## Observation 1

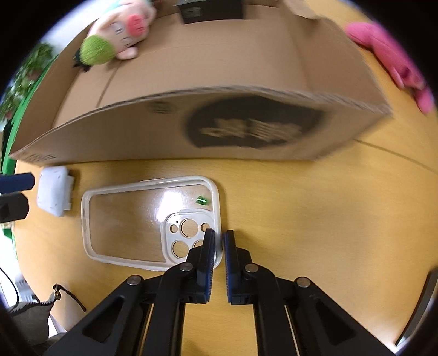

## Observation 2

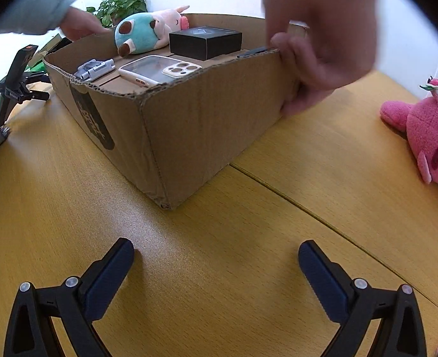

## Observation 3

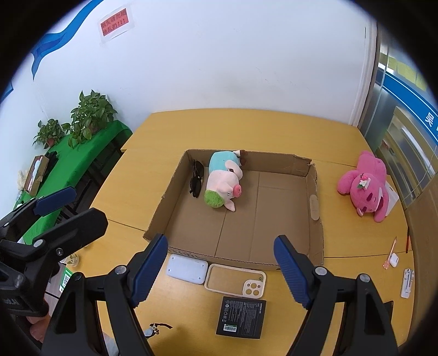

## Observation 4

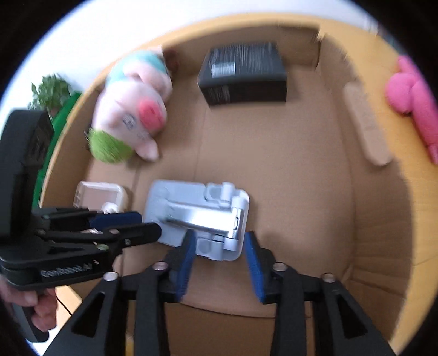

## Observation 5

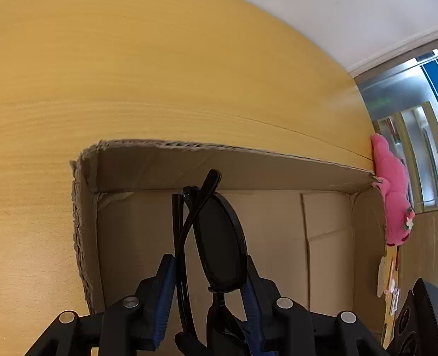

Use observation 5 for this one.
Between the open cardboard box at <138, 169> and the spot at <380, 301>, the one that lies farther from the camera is the spot at <380, 301>.
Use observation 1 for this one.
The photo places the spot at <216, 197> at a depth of one hundred thirty-three millimetres.
